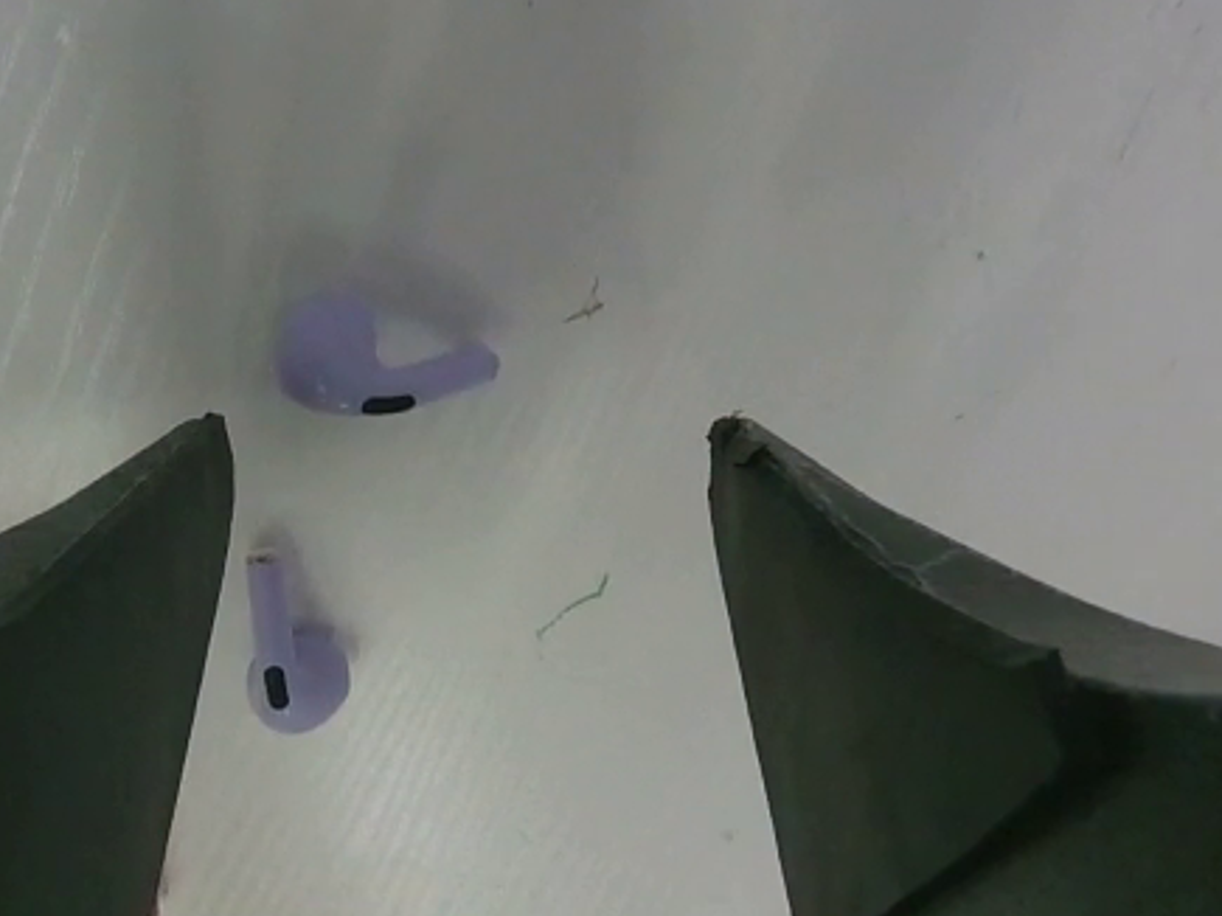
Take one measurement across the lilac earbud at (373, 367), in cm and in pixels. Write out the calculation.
Physical span ≈ 2.7 cm
Endpoints: (282, 332), (448, 396)
Span in the image = √((448 - 282)² + (396 - 332)²) = 178 px
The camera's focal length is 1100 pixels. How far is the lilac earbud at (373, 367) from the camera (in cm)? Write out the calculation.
Depth = focal length × physical span / span in the image = 1100 × 2.7 / 178 = 16.7 cm
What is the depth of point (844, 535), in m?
0.10
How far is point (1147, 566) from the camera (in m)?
0.24
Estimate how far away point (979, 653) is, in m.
0.07
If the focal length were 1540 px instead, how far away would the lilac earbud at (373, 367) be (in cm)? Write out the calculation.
Depth = focal length × physical span / span in the image = 1540 × 2.7 / 178 = 23.4 cm
